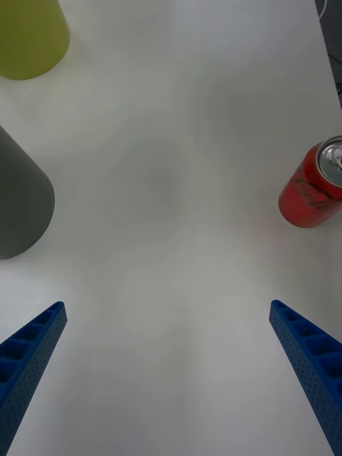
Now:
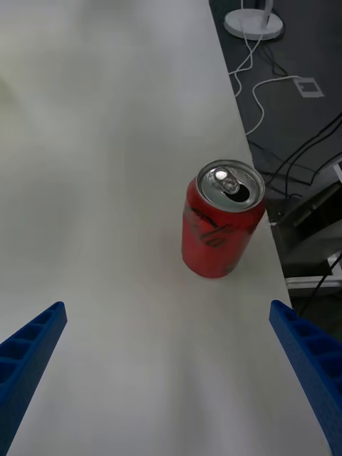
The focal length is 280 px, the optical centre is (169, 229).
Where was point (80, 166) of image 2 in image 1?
[172, 125]
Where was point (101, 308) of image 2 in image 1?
[215, 255]
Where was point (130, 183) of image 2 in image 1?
[221, 140]
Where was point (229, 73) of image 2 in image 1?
out of view
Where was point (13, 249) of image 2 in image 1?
[134, 209]
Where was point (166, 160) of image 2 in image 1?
[252, 112]
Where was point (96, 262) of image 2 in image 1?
[205, 217]
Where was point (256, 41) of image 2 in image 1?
out of view
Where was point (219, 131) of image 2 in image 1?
[304, 72]
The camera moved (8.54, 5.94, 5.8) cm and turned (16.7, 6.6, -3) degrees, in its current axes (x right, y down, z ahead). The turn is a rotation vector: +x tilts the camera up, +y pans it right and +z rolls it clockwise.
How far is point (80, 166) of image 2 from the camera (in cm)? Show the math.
Same point in image 1: (172, 125)
Lens distortion: small
Without the rotation = (172, 125) rotated by (-16.7, -6.6, 3) degrees = (143, 210)
Disparity in x = 143 - 80 = 63 px
Pixels from centre = 143 - 169 = -26 px
Depth = (focal length * move right - pixels from centre * move ahead) / disparity = (280 * 8.54 - (-26) * 5.8) / 63 = (2391.2 - (-150.8)) / 63 = 2542 / 63 = 40.3 cm
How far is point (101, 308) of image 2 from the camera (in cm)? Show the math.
Same point in image 1: (215, 255)
Lens distortion: small
Without the rotation = (215, 255) rotated by (-16.7, -6.6, 3) degrees = (181, 343)
Disparity in x = 181 - 101 = 80 px
Pixels from centre = 181 - 169 = 12 px
Depth = (focal length * move right - pixels from centre * move ahead) / disparity = (280 * 8.54 - 12 * 5.8) / 80 = (2391.2 - 69.6) / 80 = 2321.6 / 80 = 29.0 cm
